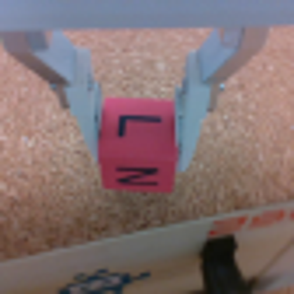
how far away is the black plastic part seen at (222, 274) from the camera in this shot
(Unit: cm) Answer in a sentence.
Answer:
The distance from the camera to the black plastic part seen at (222, 274) is 26.6 centimetres.
